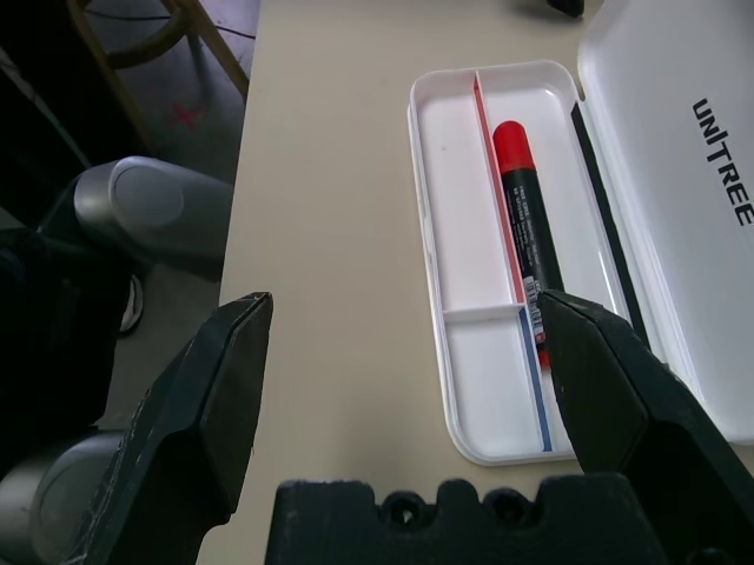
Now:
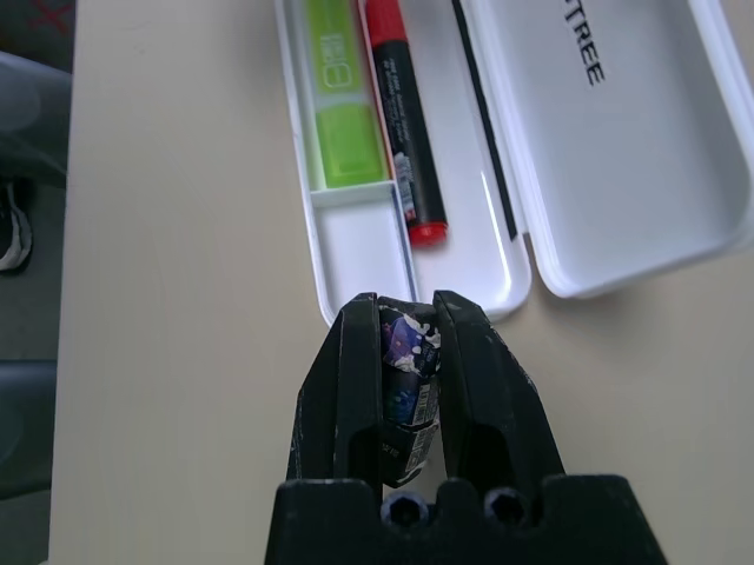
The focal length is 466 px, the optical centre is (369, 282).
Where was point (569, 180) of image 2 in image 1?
[716, 316]
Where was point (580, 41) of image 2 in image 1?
[726, 182]
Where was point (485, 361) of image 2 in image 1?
on the gripper
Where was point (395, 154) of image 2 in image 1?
[524, 277]
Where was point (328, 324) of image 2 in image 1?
[456, 446]
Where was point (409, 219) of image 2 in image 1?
[539, 342]
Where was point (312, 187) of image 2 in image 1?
[444, 306]
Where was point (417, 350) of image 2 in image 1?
hidden
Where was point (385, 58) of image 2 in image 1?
[515, 185]
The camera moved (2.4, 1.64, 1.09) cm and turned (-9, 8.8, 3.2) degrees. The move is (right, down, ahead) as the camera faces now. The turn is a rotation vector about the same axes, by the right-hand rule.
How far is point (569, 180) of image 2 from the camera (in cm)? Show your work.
Same point in image 1: (716, 316)
Lens distortion: small
Corrected for the turn = (716, 316) rotated by (9, -8.8, -3.2) degrees = (616, 227)
Shift in x = 616 - 569 = 47 px
Pixels from centre = 616 - 369 = 247 px
Depth = (focal length × move right - pixels from centre × move ahead) / shift = (466 × 2.4 - 247 × 1.09) / 47 = (1118.4 - 269.23) / 47 = 849.17 / 47 = 18.1 cm
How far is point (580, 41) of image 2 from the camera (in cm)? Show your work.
Same point in image 1: (726, 182)
Lens distortion: small
Corrected for the turn = (726, 182) rotated by (9, -8.8, -3.2) degrees = (630, 99)
Shift in y = 99 - 41 = 58 px
Pixels from centre = 99 - 282 = -183 px
Depth = (focal length × move down - pixels from centre × move ahead) / shift = (466 × 1.64 - (-183) × 1.09) / 58 = (764.24 - (-199.47)) / 58 = 963.71 / 58 = 16.6 cm
